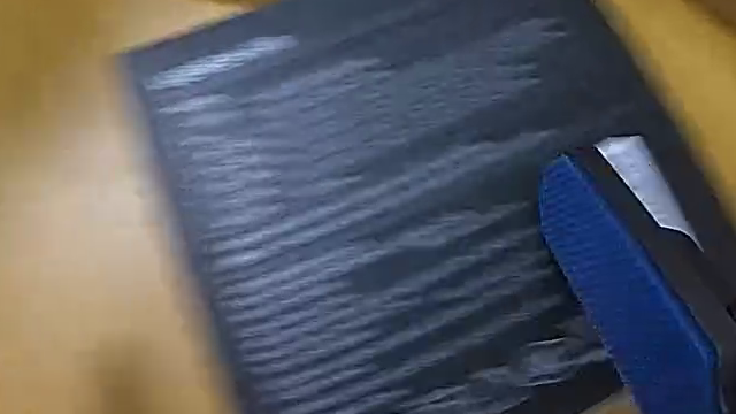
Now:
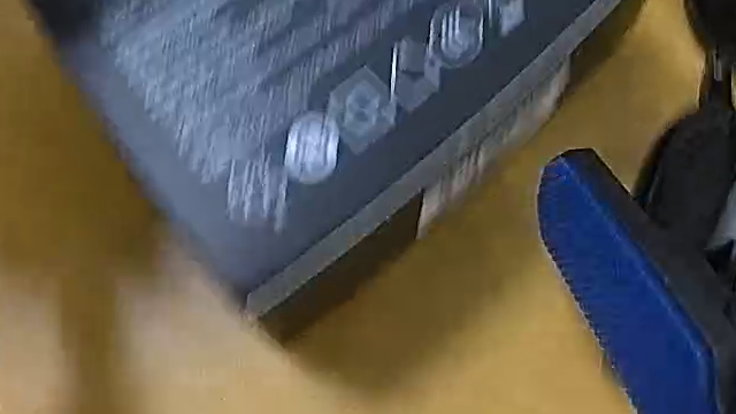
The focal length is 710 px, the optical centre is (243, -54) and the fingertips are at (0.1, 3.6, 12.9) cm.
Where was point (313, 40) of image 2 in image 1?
[427, 334]
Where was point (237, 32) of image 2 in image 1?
[356, 297]
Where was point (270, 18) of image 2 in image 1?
[393, 299]
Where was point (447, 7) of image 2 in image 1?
[551, 342]
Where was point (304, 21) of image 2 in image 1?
[432, 320]
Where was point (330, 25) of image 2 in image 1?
[447, 326]
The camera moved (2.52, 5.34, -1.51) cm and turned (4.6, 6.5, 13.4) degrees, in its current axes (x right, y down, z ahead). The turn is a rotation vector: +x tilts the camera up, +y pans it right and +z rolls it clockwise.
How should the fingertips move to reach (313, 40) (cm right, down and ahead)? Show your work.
In image 1: (427, 334)
Lens distortion: too large to triangulate
Depth by eye: about 11.9 cm
Right of the camera = (x - centre x) * depth / focal length = (313 - 243) * 11.9 / 710 = 1.2 cm
Down from the camera = (y - centre y) * depth / focal length = (40 - (-54)) * 11.9 / 710 = 1.6 cm
From the fingertips = (right, down, depth) - fingertips = (1.2, 1.6, 11.9) - (0.1, 3.6, 12.9) = (1.1, -2.0, -1.0) cm
Between the fingers? no
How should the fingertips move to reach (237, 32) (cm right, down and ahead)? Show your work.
In image 1: (356, 297)
Lens distortion: too large to triangulate
Depth by eye: about 12.3 cm
Right of the camera = (x - centre x) * depth / focal length = (237 - 243) * 12.3 / 710 = -0.1 cm
Down from the camera = (y - centre y) * depth / focal length = (32 - (-54)) * 12.3 / 710 = 1.5 cm
From the fingertips = (right, down, depth) - fingertips = (-0.1, 1.5, 12.3) - (0.1, 3.6, 12.9) = (-0.2, -2.1, -0.6) cm
Between the fingers? no
